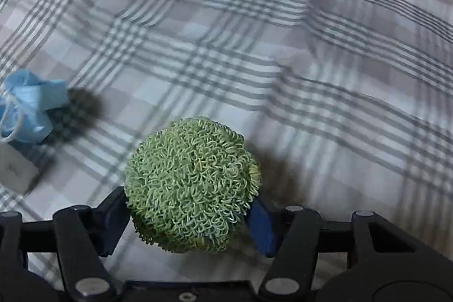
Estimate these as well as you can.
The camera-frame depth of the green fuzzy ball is 0.113 meters.
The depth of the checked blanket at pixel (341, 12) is 0.269 meters.
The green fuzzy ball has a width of 0.049 meters.
